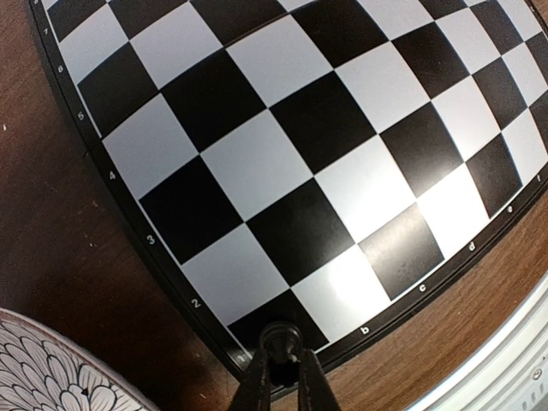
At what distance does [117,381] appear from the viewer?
0.297 ft

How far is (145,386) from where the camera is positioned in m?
0.130

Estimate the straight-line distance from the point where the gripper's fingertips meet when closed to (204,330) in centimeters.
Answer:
3.8

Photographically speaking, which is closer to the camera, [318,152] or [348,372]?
[318,152]

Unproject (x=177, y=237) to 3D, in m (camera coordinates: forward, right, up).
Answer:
(0.108, -0.041, -0.009)

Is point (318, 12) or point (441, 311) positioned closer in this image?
point (318, 12)

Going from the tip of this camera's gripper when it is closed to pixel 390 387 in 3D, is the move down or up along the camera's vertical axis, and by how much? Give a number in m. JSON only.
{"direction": "down", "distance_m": 0.046}

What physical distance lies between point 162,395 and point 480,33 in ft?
0.855

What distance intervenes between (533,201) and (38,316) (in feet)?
0.955

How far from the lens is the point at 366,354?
13.4 cm

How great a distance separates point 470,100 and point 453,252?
7.1 centimetres

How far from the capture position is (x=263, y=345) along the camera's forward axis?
101 millimetres

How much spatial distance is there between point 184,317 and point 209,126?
0.078m

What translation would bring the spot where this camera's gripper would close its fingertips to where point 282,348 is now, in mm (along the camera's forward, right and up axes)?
(4, -1, 4)

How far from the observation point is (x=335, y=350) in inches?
4.53

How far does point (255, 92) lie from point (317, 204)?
0.049 metres

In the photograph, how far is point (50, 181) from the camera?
0.388 feet

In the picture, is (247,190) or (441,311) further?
(441,311)

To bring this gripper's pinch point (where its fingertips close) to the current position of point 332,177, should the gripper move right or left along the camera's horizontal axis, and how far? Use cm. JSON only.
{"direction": "right", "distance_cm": 1.8}

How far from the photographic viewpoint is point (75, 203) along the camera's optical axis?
0.394 feet

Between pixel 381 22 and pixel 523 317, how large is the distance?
0.646 feet

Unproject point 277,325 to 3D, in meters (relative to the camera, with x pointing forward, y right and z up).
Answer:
(0.107, -0.001, -0.044)

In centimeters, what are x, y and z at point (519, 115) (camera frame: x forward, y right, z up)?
(11.0, 12.5, 5.2)

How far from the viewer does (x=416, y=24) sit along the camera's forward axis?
104mm

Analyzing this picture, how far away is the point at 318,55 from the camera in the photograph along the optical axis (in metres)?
0.104
